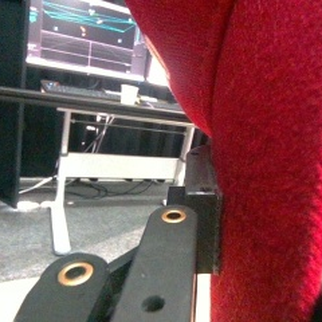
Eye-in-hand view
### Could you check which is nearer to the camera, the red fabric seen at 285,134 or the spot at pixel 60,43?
the red fabric seen at 285,134

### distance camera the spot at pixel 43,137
187.2 cm

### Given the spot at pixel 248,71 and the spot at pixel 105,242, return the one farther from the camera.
the spot at pixel 105,242

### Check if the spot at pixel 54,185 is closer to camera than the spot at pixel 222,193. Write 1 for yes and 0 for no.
0

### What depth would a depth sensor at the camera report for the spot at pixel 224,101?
7.4 cm

